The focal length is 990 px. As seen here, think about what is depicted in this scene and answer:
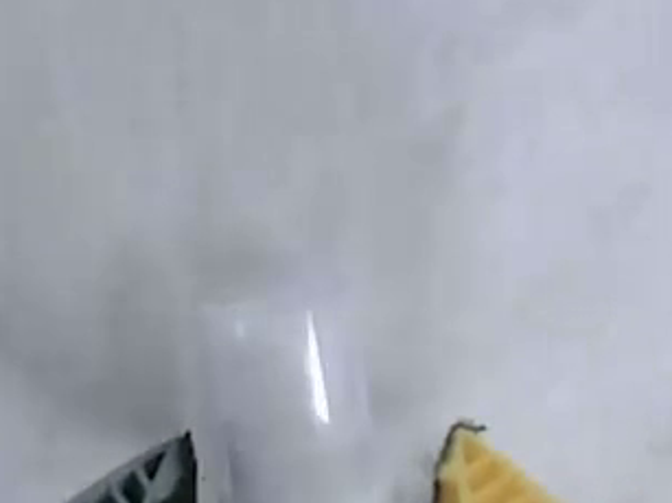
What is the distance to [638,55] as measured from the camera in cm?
13.2

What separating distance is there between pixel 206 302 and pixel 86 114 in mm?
28

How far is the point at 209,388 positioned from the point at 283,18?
0.047 m

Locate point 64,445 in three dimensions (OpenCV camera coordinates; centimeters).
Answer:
(-3.5, 2.5, 12.4)

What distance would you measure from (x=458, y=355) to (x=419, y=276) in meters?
0.012

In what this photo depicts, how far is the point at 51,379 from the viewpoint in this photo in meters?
0.122

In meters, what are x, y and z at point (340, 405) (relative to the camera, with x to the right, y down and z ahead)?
(0.001, 0.020, 0.129)

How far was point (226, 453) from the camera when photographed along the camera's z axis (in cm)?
12.8

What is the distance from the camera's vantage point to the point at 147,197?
12.2cm

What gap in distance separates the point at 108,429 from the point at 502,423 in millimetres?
53

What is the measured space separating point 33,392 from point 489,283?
61 mm

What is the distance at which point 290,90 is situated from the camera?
0.124 m

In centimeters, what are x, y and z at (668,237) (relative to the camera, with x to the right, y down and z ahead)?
(4.4, -0.2, 13.6)

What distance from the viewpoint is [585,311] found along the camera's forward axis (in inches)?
5.34

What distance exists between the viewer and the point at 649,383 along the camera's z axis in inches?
5.46

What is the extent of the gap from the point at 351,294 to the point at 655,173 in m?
0.043

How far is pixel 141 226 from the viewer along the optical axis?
0.401 feet

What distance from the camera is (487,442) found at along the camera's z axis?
0.136 meters
